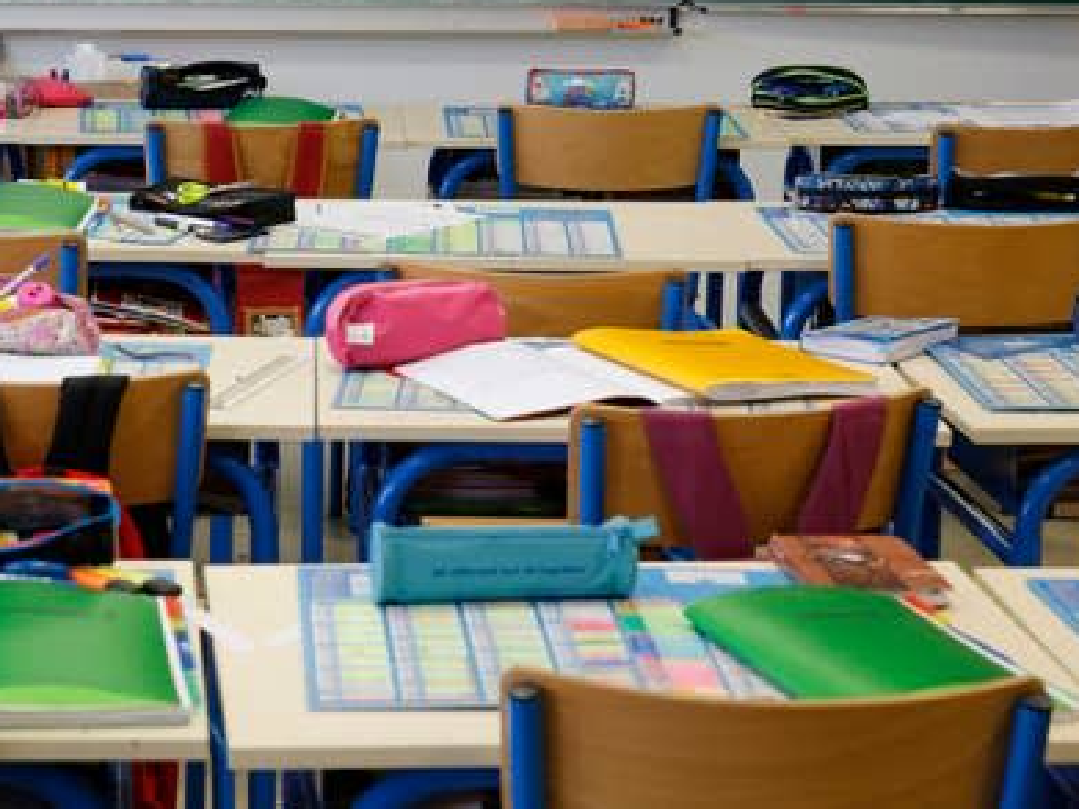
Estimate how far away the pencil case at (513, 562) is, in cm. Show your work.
Edges: (367, 564), (640, 560)
Actual span ≈ 30.1 cm
Span in pixels = √((640 − 367)² + (564 − 560)²) = 273 px
Focal length ≈ 2350 px
Distance from the camera = focal length × actual span ÷ span in pixels = 2350 × 30.1 ÷ 273 = 259.1 cm
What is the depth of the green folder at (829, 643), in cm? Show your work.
Edges: (687, 608), (1012, 675)
Actual span ≈ 34.6 cm
Span in pixels = √((1012 − 687)² + (675 − 608)²) = 332 px
Distance from the camera = focal length × actual span ÷ span in pixels = 2350 × 34.6 ÷ 332 = 244.9 cm
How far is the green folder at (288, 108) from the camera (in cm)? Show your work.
Edges: (226, 112), (337, 112)
Actual span ≈ 28.3 cm
Span in pixels = 337 − 226 = 111 px
Distance from the camera = focal length × actual span ÷ span in pixels = 2350 × 28.3 ÷ 111 = 599.1 cm
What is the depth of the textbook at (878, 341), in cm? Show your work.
Edges: (801, 336), (955, 339)
Actual span ≈ 24.4 cm
Span in pixels = √((955 − 801)² + (339 − 336)²) = 154 px
Distance from the camera = focal length × actual span ÷ span in pixels = 2350 × 24.4 ÷ 154 = 372.3 cm
